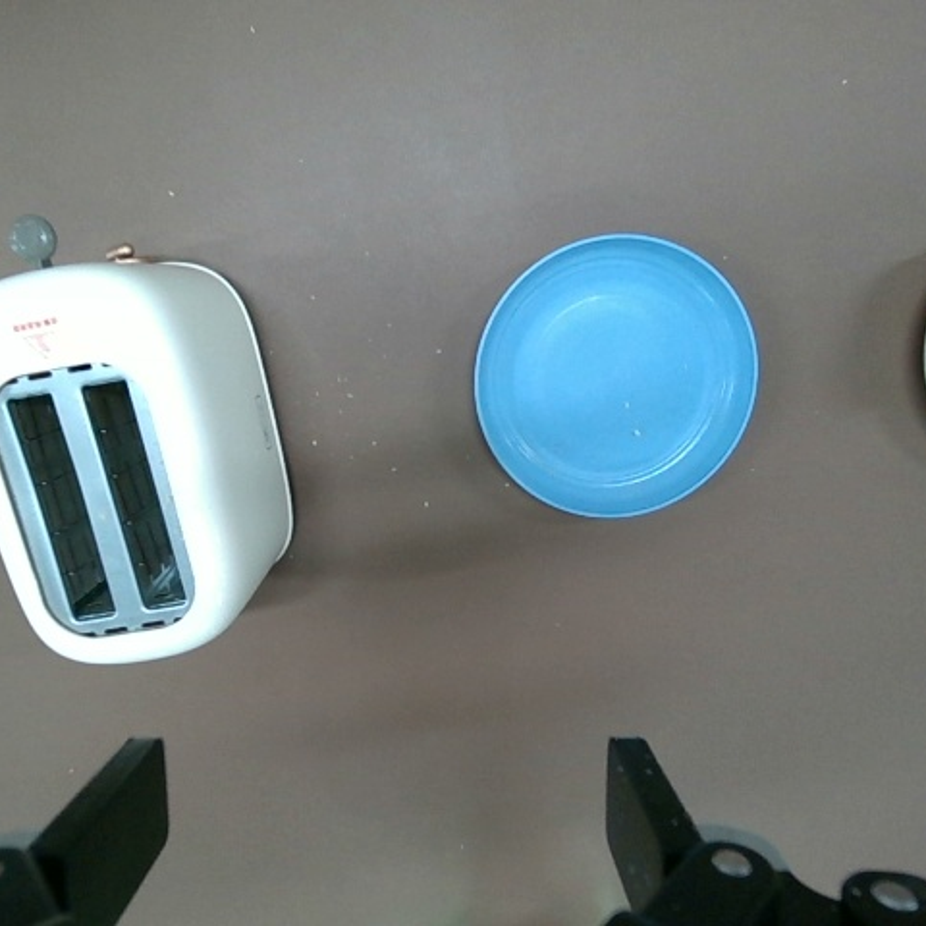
Operator: I need the width of the blue plate at (616,355). Give it in cm.
Robot: 19.8 cm.
Operator: Of the two, the toaster at (110,396) and the blue plate at (616,355), which one is farther back?
Robot: The blue plate.
Operator: Please compute the straight-line distance between the blue plate at (616,355) and the toaster at (110,396). Give it in cm.
Robot: 33.7 cm.
